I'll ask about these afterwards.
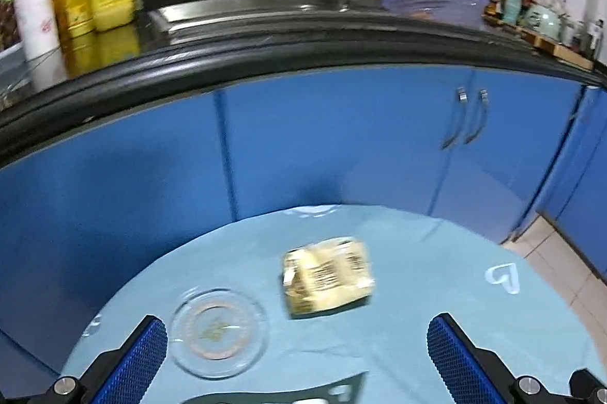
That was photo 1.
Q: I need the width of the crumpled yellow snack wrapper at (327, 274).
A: The crumpled yellow snack wrapper at (327, 274): about 74 mm.
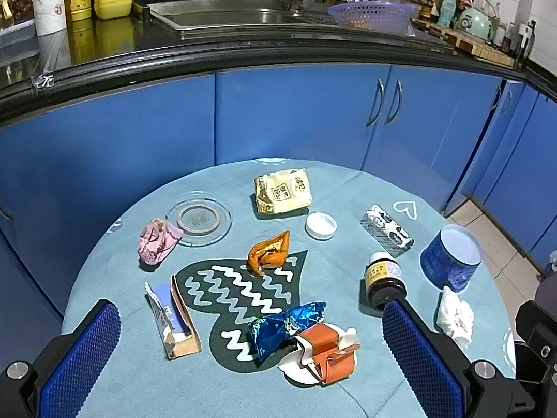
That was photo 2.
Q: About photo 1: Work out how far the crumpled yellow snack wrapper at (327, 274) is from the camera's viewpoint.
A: Approximately 267 mm.
